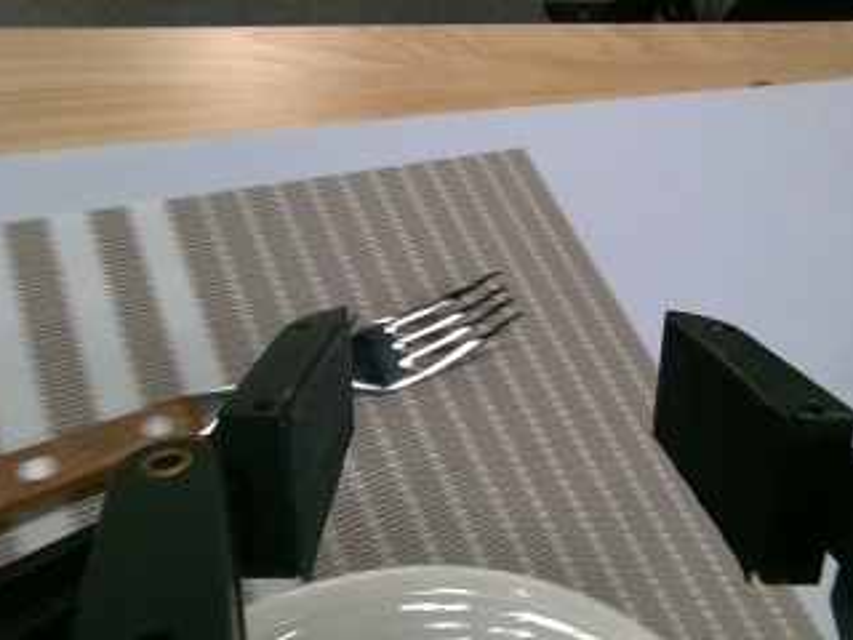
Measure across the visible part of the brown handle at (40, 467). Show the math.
True size ≈ 1.4 cm
Edge pixels: (33, 446), (51, 499)
Size in pixels = sqrt((51 - 33)^2 + (499 - 446)^2) = 56 px
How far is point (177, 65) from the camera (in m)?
0.248
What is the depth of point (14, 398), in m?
0.153
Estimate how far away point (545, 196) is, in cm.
25.3
